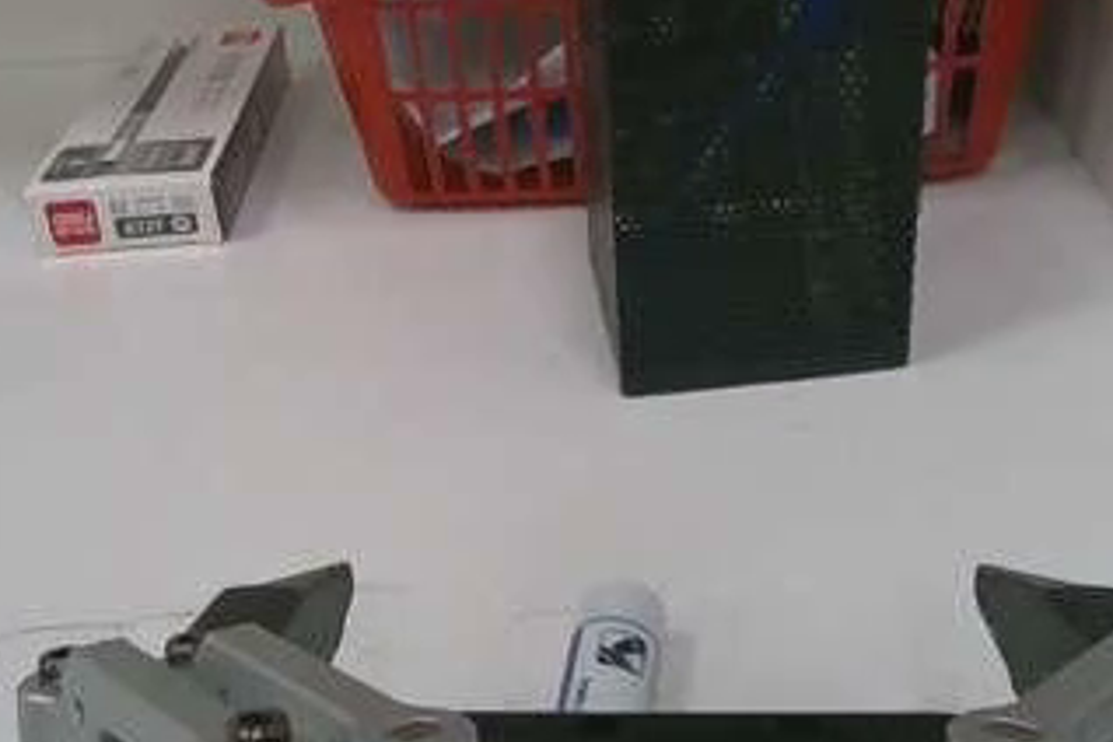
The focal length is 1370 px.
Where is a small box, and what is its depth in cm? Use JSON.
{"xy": [152, 166], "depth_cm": 42.1}
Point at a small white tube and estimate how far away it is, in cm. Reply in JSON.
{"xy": [610, 670], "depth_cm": 23.6}
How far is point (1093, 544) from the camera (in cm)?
27.9
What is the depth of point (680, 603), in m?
0.271
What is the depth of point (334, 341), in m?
0.370
